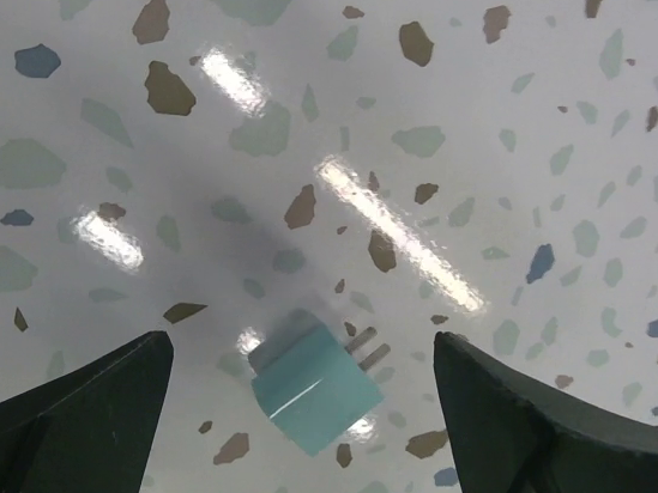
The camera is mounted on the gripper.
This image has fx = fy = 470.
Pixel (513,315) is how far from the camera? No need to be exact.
24 centimetres
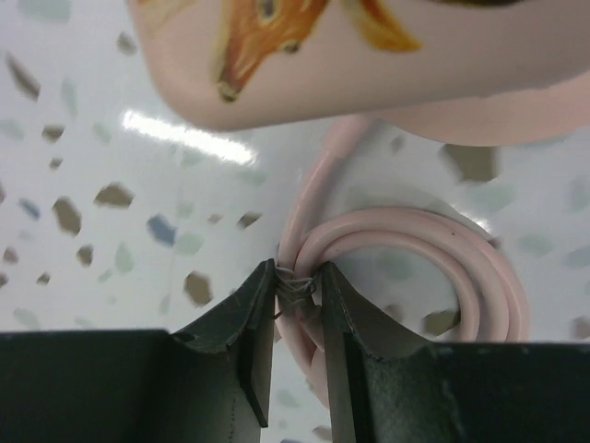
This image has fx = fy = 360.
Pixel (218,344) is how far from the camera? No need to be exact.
7 centimetres
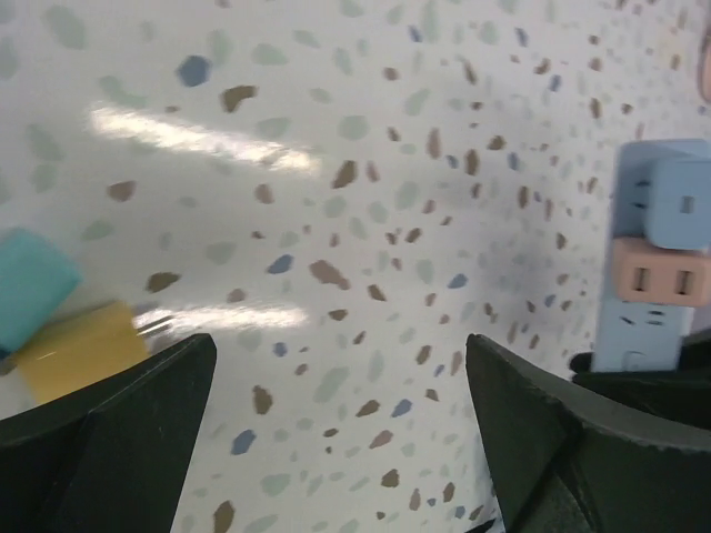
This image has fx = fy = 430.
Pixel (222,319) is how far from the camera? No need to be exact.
23 centimetres
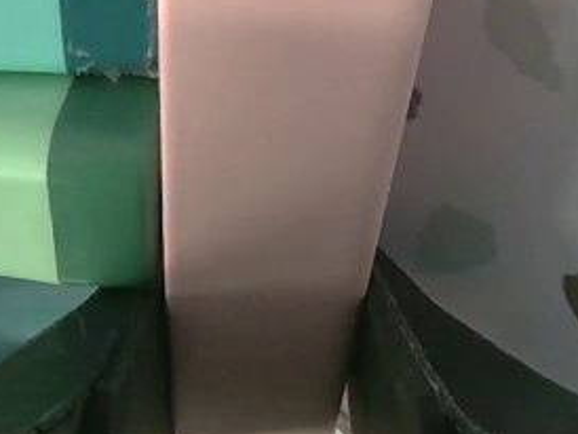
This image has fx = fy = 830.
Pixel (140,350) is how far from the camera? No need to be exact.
10 centimetres
